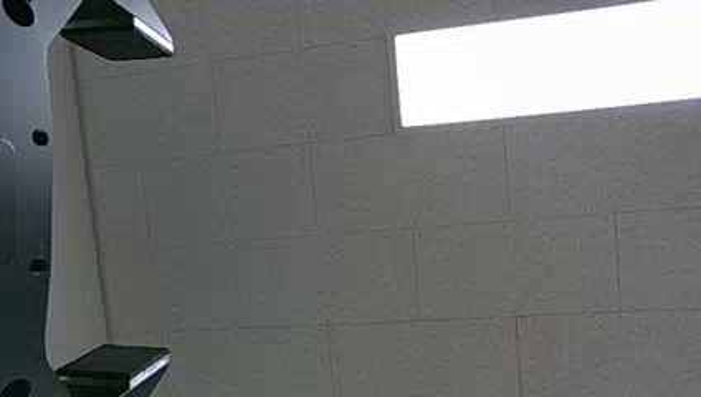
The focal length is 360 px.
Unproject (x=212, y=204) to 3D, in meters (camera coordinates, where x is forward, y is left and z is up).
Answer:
(1.184, 0.455, -0.011)

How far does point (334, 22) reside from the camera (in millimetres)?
1101

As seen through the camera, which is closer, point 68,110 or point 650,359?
point 650,359

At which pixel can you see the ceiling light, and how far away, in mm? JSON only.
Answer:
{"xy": [546, 66], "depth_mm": 1043}

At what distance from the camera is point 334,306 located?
116.3 cm

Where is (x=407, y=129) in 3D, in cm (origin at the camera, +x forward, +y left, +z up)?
(110.0, -17.9, 21.9)

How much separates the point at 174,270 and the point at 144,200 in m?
0.26

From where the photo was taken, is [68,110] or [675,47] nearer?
[675,47]

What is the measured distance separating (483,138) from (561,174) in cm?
25.4

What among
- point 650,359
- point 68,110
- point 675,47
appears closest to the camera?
point 675,47

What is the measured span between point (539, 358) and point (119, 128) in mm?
1560

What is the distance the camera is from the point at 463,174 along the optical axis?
1.09 metres

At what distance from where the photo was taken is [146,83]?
1180mm

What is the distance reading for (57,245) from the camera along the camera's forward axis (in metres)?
1.09

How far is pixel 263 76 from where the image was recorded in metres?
1.14

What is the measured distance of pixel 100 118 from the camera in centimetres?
120.5

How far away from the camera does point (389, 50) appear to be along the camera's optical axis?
3.569 ft

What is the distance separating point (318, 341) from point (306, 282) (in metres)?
0.20
